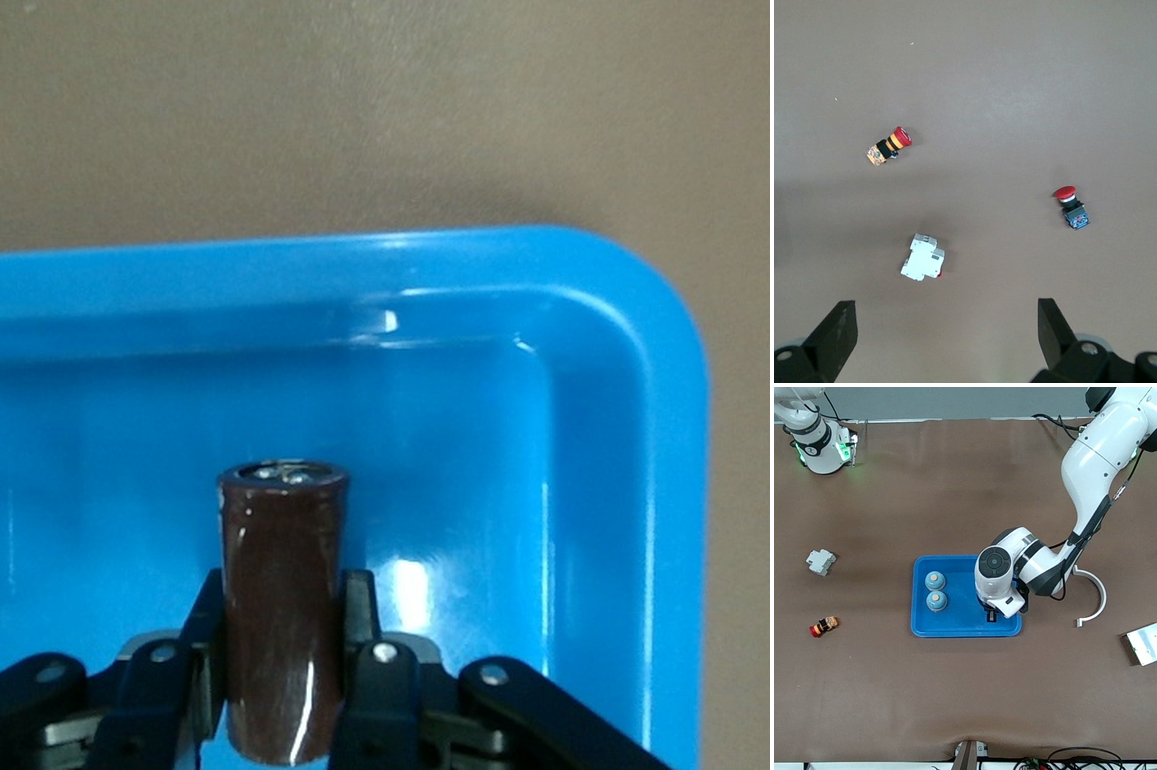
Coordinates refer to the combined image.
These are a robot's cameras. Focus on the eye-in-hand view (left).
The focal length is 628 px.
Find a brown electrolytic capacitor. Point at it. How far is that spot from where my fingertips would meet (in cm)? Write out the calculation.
Where the fingertips would meet: pixel (288, 630), depth ≈ 16.4 cm
Brown electrolytic capacitor: pixel (284, 533), depth ≈ 12.9 cm
Forward = object depth − fingertip depth = 12.9 − 16.4 = -3.5 cm
Right of the fingertips ≈ 0.1 cm
Down from the fingertips ≈ -3.3 cm
Distance = √(forward² + right² + down²) = √((-3.5)² + 0.1² + (-3.3)²) = 4.8 cm
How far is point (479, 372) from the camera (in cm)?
16.0
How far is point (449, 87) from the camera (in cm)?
15.3
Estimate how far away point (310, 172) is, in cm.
15.6
